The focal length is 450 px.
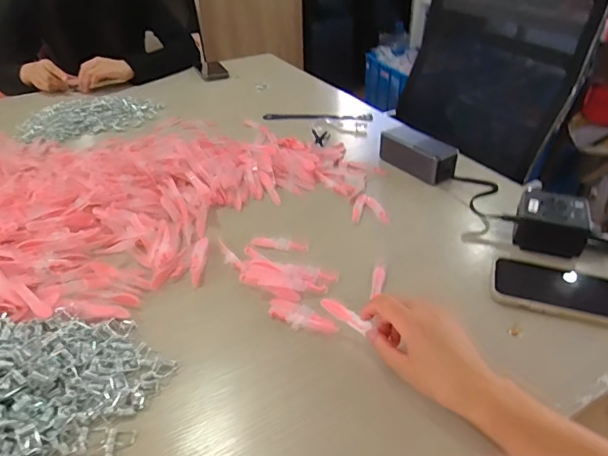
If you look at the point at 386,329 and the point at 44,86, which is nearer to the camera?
the point at 386,329

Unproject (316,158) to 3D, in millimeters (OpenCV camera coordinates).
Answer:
(20, -112, 721)

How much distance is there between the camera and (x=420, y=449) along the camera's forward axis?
14.84 inches

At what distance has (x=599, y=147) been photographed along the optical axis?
1.411 m

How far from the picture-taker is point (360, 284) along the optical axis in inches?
20.29

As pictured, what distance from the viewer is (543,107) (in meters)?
1.403

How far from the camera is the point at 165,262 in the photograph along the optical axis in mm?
540

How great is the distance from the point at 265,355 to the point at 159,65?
110.5 centimetres

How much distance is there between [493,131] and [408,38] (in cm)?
105.9

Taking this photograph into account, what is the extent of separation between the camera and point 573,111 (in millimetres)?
1475

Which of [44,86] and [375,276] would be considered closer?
[375,276]

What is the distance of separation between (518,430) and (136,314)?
1.249 ft

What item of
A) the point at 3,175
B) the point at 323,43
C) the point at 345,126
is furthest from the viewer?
the point at 323,43

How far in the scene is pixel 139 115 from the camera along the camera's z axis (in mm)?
929

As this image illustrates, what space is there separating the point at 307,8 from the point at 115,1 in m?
1.514

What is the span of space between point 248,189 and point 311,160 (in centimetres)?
11.7

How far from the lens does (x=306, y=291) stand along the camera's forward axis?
502 millimetres

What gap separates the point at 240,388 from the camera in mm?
420

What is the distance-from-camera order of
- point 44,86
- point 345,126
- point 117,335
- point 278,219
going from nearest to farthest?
point 117,335, point 278,219, point 345,126, point 44,86

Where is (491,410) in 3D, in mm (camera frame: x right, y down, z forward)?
(149, 146, 355)

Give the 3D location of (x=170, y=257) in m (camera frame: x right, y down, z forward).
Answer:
(-0.165, 0.036, 0.549)

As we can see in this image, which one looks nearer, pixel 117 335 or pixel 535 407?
pixel 535 407

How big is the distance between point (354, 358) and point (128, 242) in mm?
321
